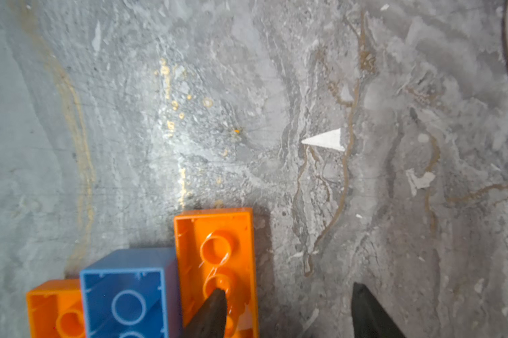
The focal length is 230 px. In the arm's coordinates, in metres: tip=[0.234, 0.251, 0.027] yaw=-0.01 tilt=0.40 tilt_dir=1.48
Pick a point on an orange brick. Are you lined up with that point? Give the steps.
Orange brick: pixel (215, 234)
Where the gripper would land: (282, 277)
Error right in the picture: about -0.029 m
Error up in the picture: about 0.025 m
Picture right, in the arm's axes = (cos(yaw), sin(yaw)) = (cos(-0.01), sin(-0.01)) = (1.000, -0.010)
Picture up, in the arm's axes = (-sin(yaw), cos(yaw)) = (0.010, 1.000)
Move = error right * picture right + error up * picture up = -0.029 * (1.000, -0.010) + 0.025 * (0.010, 1.000) = (-0.029, 0.025) m
New position = tip + move = (0.234, 0.251) + (-0.029, 0.025) = (0.205, 0.276) m
Length of the move = sqrt((-0.029)^2 + 0.025^2) = 0.038 m
Lined up (within 0.02 m)? 0.038 >= 0.02, so no
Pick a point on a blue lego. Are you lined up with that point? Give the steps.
Blue lego: pixel (130, 283)
Where the gripper would land: (282, 277)
Error right in the picture: about -0.063 m
Error up in the picture: about 0.007 m, ignoring height (the point only appears below the landing spot because of the viewpoint)
Picture right, in the arm's axes = (cos(yaw), sin(yaw)) = (cos(-0.01), sin(-0.01)) = (1.000, -0.010)
Picture up, in the arm's axes = (-sin(yaw), cos(yaw)) = (0.010, 1.000)
Move = error right * picture right + error up * picture up = -0.063 * (1.000, -0.010) + 0.007 * (0.010, 1.000) = (-0.063, 0.008) m
New position = tip + move = (0.234, 0.251) + (-0.063, 0.008) = (0.171, 0.259) m
Length of the move = sqrt((-0.063)^2 + 0.008^2) = 0.064 m
Lined up (within 0.02 m)? 0.064 >= 0.02, so no
